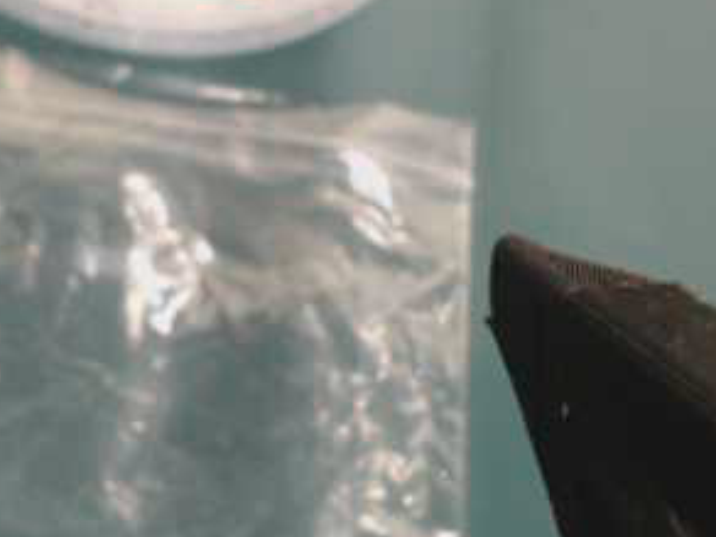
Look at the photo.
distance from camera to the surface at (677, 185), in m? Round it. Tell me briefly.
About 0.45 meters from the camera.

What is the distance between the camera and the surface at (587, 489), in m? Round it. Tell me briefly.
Roughly 0.14 meters.

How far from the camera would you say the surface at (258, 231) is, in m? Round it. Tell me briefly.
About 0.40 meters from the camera.

